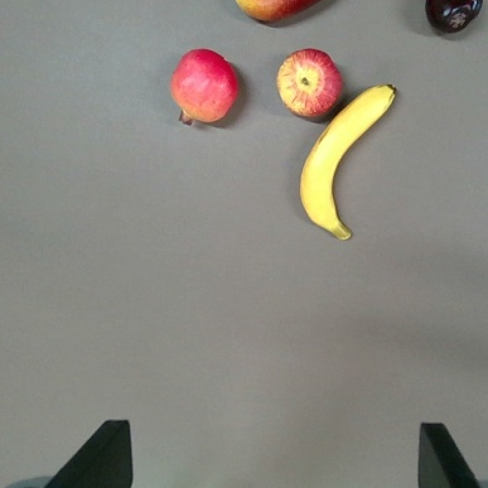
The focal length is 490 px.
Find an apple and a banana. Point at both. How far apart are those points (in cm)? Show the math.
Apple: at (308, 80), depth ≈ 53.7 cm
Banana: at (365, 111), depth ≈ 56.4 cm
Offset in the image plane ≈ 7.1 cm
Depth offset = 56.4 - 53.7 = 2.7 cm
Total distance = sqrt(offset in the image plane^2 + depth offset^2) = sqrt(7.1^2 + 2.7^2) = 7.6 cm
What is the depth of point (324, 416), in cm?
68.3
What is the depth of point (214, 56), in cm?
54.8
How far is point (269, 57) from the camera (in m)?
0.595
